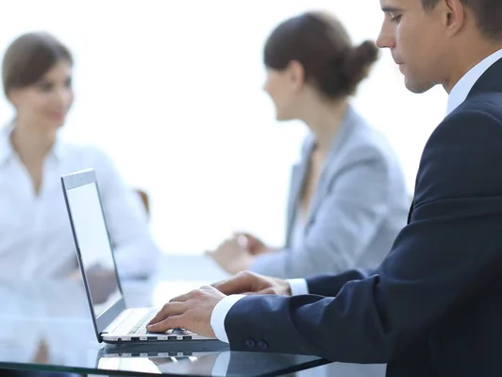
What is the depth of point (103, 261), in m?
2.563
